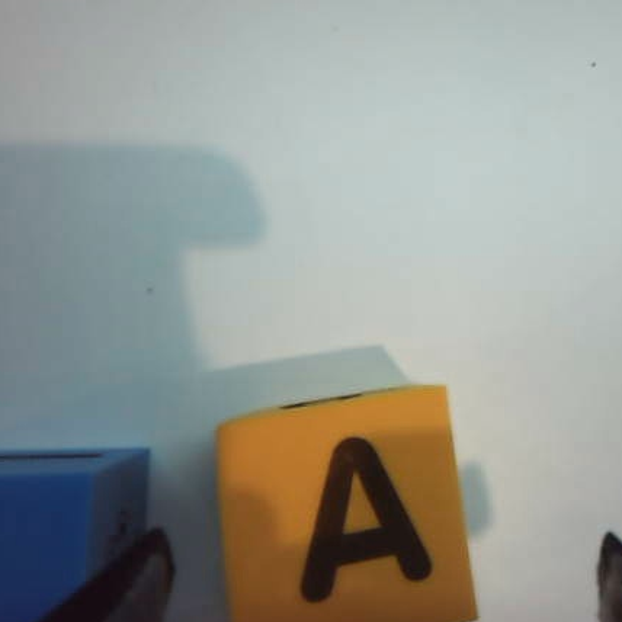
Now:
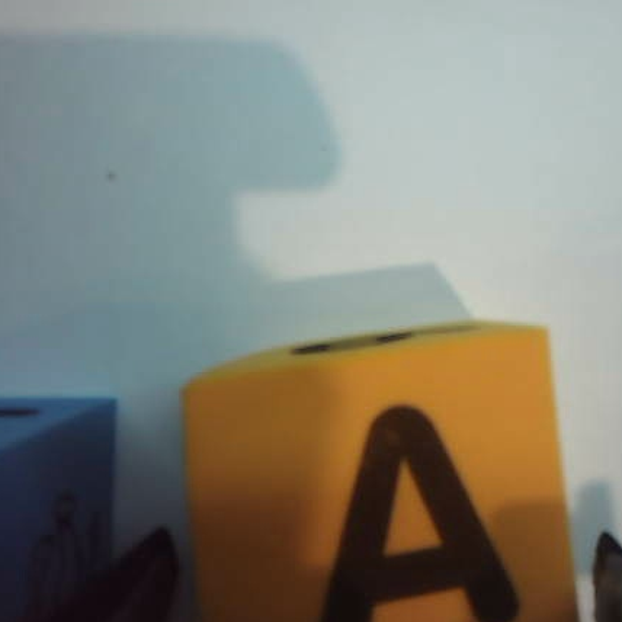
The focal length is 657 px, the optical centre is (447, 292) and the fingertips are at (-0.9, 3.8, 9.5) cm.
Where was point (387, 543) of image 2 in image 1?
[345, 525]
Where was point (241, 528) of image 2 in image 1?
[252, 517]
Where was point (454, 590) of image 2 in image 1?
[389, 556]
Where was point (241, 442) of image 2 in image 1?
[252, 462]
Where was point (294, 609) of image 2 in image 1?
[285, 570]
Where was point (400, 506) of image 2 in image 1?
[353, 501]
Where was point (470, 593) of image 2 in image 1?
[399, 558]
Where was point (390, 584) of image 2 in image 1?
[347, 552]
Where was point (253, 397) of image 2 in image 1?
[259, 433]
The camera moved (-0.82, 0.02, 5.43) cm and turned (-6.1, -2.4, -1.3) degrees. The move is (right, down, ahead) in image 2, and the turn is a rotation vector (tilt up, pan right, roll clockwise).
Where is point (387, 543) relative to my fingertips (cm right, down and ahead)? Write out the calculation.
Match in image 1: (345, 525)
Lens distortion: small
Corrected for the turn = (345, 525) rotated by (6.1, 2.4, 1.3) degrees = (371, 446)
Parallax in y = 446 - 543 = -97 px
Pixels from centre = 446 - 292 = 154 px
Depth = (focal length * move down - pixels from centre * move ahead) / parallax = (657 * 0.02 - 154 * 5.43) / (-97) = (13.14 - 836.22) / (-97) = -823.08 / (-97) = 8.5 cm
Right of the camera = (x - centre x) * depth / focal length = (387 - 447) * 8.5 / 657 = -0.8 cm
Down from the camera = (y - centre y) * depth / focal length = (543 - 292) * 8.5 / 657 = 3.2 cm
From the fingertips = (right, down, depth) - fingertips = (-0.8, 3.2, 8.5) - (-0.9, 3.8, 9.5) = (0.1, -0.6, -1.0) cm
Between the fingers? yes
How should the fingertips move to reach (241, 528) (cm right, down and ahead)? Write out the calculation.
Match in image 1: (252, 517)
Lens distortion: small
Corrected for the turn = (252, 517) rotated by (6.1, 2.4, 1.3) degrees = (283, 435)
Parallax in y = 435 - 528 = -93 px
Pixels from centre = 435 - 292 = 143 px
Depth = (focal length * move down - pixels from centre * move ahead) / parallax = (657 * 0.02 - 143 * 5.43) / (-93) = (13.14 - 776.49) / (-93) = -763.35 / (-93) = 8.2 cm
Right of the camera = (x - centre x) * depth / focal length = (241 - 447) * 8.2 / 657 = -2.6 cm
Down from the camera = (y - centre y) * depth / focal length = (528 - 292) * 8.2 / 657 = 2.9 cm
From the fingertips = (right, down, depth) - fingertips = (-2.6, 2.9, 8.2) - (-0.9, 3.8, 9.5) = (-1.7, -0.9, -1.3) cm
Between the fingers? maybe
